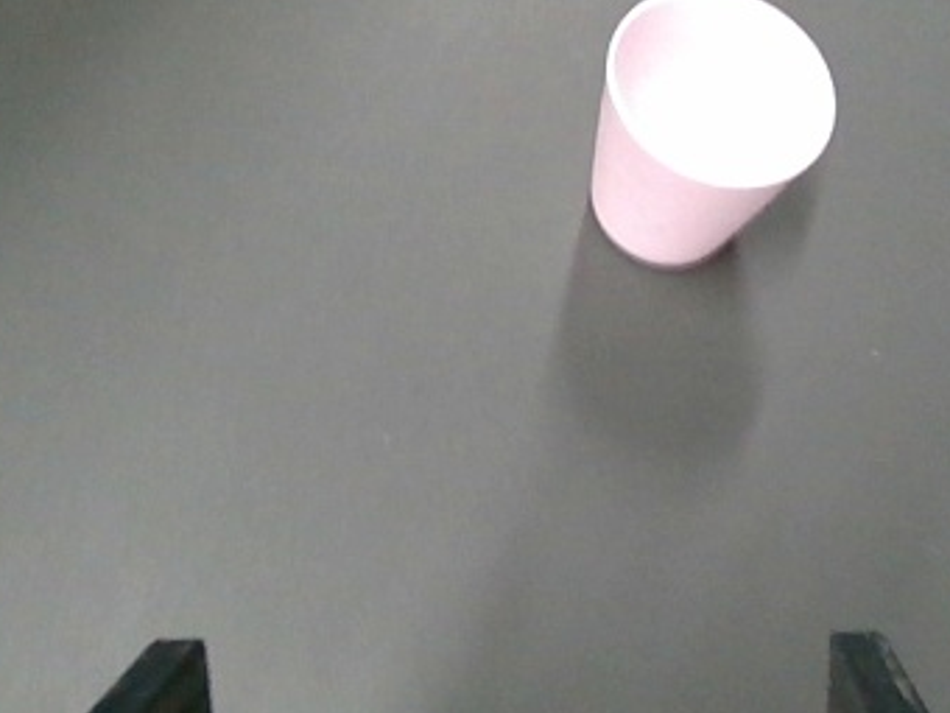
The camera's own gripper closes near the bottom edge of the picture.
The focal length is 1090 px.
The pink cup — how much sideways and how much up or down to line up? Tell me briefly. Answer: Roughly 5.3 cm right and 11.5 cm up.
From the tips of the fingers, how far forward along the approach axis is the pink cup? Tell me briefly. Answer: The pink cup: 22.7 cm.
